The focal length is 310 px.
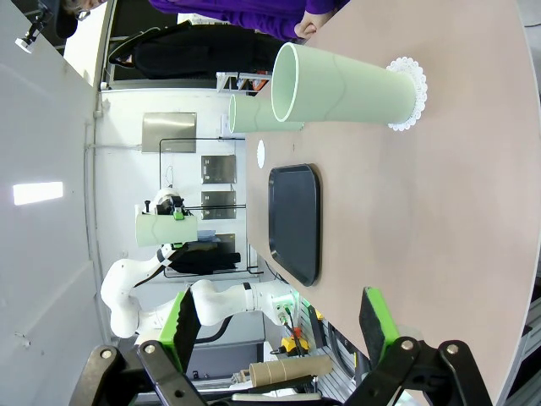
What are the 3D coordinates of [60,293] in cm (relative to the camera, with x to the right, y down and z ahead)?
(-231.6, 88.2, 266.5)

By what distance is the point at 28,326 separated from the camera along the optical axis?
1871mm

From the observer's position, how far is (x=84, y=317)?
10.674 feet

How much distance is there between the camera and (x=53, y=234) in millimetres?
2650

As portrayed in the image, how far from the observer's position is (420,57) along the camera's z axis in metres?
0.304

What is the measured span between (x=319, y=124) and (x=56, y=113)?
3297mm

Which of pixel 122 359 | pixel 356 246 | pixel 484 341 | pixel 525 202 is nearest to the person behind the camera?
pixel 122 359

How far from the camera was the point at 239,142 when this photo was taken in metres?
4.541

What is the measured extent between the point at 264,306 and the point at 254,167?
531 mm

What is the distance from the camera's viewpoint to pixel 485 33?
0.684ft

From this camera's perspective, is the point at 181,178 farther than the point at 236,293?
Yes

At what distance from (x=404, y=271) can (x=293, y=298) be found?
2.667ft

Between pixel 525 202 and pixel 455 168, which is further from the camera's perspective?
pixel 455 168

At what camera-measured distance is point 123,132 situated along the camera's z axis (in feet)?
13.256

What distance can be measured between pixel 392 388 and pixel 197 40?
2.494m

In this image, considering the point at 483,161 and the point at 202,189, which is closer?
the point at 483,161

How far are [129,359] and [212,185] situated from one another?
4.459 meters

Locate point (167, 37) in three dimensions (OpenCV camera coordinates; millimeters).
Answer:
(-834, -1350, 2026)

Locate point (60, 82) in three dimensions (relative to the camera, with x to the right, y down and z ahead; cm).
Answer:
(-237.5, -142.4, 259.6)

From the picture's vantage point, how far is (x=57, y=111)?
2.642 metres

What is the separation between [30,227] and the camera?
215.3 centimetres

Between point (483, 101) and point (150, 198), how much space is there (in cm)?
446.2

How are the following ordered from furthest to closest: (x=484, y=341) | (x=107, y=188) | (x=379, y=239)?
1. (x=107, y=188)
2. (x=379, y=239)
3. (x=484, y=341)
